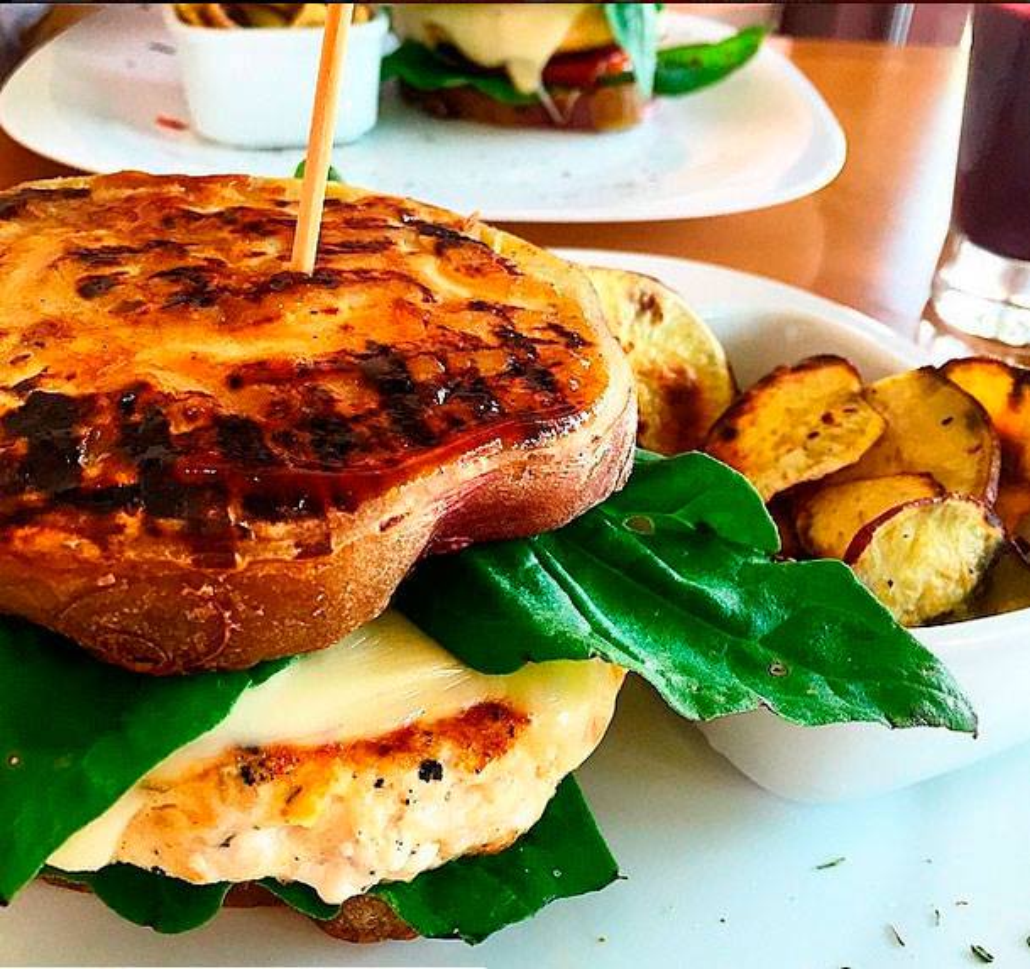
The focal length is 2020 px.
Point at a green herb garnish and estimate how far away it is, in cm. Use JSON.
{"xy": [687, 606], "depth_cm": 35.2}
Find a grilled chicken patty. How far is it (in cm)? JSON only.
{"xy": [361, 771], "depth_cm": 32.1}
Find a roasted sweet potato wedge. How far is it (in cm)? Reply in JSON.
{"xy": [665, 361], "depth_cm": 42.6}
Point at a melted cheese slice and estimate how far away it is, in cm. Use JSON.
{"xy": [354, 709], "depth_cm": 32.7}
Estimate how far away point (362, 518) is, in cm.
31.0
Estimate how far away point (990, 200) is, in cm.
54.6
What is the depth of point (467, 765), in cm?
32.7
